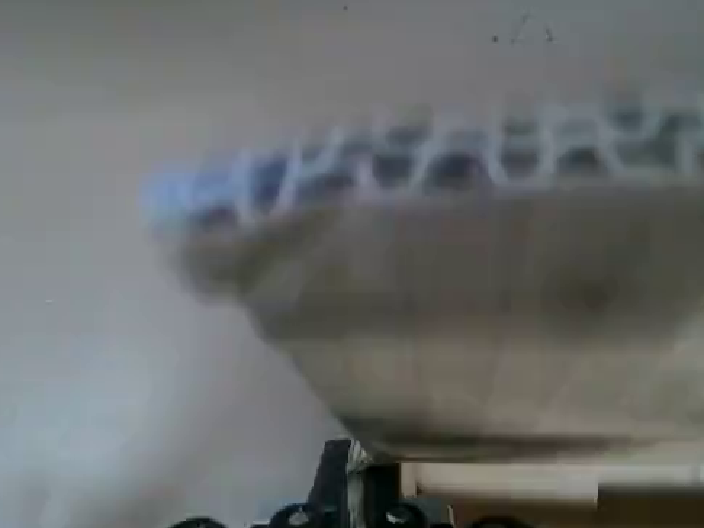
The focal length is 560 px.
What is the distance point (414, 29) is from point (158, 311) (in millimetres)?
225

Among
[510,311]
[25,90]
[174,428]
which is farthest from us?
[174,428]

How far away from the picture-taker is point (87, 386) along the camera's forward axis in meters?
0.38

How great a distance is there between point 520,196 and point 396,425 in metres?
0.14

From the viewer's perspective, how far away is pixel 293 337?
0.33 metres

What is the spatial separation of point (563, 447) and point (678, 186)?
154mm

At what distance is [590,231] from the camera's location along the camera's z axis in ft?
0.88

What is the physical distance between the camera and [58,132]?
0.34 metres

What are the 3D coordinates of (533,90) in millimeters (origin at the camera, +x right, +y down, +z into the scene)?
(98, -93, 295)

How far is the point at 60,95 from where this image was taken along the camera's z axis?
337 mm

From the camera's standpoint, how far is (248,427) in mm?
365

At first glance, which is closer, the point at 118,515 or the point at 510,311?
the point at 510,311

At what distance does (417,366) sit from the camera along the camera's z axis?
234 mm

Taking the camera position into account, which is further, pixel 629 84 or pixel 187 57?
pixel 187 57

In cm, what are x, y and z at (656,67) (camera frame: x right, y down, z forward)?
(16.0, -10.4, 28.3)

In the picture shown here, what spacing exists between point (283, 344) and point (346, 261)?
0.08 metres

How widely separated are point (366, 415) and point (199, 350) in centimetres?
17.1

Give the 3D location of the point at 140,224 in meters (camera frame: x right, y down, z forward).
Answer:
(-0.126, -0.024, 0.347)

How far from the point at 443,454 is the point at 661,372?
0.09m

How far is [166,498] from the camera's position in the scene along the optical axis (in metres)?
0.39

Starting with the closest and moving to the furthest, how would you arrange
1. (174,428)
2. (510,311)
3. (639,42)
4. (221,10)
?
(510,311), (639,42), (221,10), (174,428)

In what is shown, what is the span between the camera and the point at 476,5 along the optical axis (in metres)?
0.29
